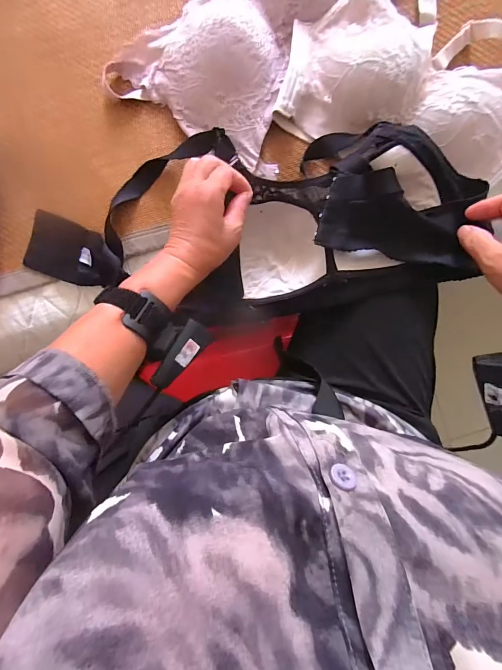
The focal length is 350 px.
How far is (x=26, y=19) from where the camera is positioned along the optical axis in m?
0.395

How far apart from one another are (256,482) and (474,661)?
3.50 inches

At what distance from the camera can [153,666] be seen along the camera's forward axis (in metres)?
0.114

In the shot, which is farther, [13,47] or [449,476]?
[13,47]

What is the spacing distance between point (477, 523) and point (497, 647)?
3.6 centimetres

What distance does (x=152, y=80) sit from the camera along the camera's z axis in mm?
395

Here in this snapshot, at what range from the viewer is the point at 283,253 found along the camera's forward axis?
0.428m

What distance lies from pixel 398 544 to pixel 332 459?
3.8 cm

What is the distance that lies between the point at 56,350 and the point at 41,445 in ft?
0.226

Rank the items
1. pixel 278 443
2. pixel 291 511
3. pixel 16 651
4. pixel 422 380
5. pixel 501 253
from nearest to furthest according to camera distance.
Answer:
1. pixel 16 651
2. pixel 291 511
3. pixel 278 443
4. pixel 501 253
5. pixel 422 380

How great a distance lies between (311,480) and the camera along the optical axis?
0.510ft

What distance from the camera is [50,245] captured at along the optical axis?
0.420 metres

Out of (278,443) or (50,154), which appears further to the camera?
(50,154)

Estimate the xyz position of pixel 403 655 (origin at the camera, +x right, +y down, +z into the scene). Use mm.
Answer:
(51, 108, 124)

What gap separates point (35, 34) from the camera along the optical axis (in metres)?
0.397

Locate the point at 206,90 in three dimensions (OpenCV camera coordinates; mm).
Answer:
(-51, -277, 383)

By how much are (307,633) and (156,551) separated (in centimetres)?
6.1

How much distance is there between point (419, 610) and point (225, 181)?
317 mm

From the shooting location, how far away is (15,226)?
419 mm

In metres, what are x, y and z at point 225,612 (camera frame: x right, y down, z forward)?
(-0.009, 0.095, 0.124)

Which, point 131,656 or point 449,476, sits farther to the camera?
point 449,476

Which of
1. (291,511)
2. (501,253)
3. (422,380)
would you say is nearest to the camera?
(291,511)

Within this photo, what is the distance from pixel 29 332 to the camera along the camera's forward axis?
440 millimetres
